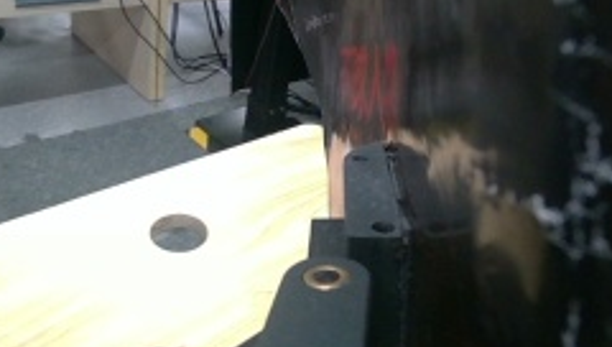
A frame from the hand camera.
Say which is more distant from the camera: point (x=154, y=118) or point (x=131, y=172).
point (x=154, y=118)
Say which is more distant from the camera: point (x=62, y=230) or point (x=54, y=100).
point (x=54, y=100)
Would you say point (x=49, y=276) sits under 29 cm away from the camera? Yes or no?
No
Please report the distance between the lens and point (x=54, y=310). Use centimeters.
41.4
